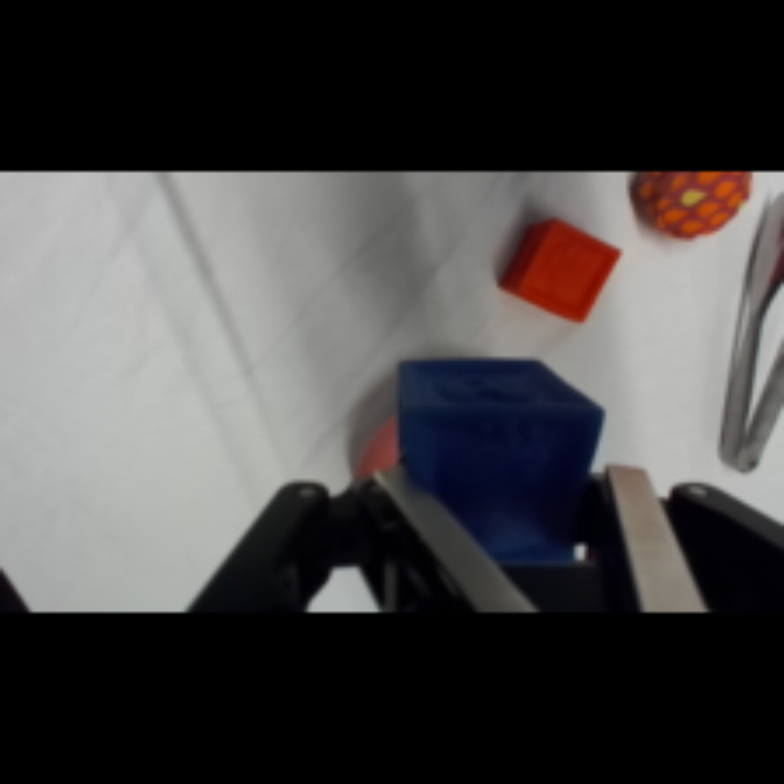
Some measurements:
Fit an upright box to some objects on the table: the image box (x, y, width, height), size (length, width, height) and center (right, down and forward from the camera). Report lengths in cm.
- red cube: [500, 220, 123, 102], [6.2, 5.8, 5.0], [12.2, -9.2, 32.4] cm

